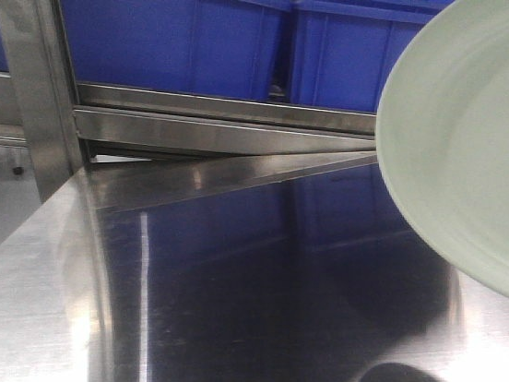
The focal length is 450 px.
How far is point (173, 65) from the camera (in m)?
0.717
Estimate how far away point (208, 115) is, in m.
0.671
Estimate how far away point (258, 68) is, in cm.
74.1
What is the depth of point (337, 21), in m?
0.669
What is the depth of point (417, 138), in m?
0.276
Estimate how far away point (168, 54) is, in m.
0.708
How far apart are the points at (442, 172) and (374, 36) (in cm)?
49.1
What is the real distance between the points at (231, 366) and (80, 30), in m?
0.612
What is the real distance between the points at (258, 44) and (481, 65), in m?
0.505
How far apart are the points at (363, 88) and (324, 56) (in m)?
0.079
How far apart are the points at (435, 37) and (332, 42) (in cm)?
42.0
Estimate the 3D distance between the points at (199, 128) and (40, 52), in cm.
21.5
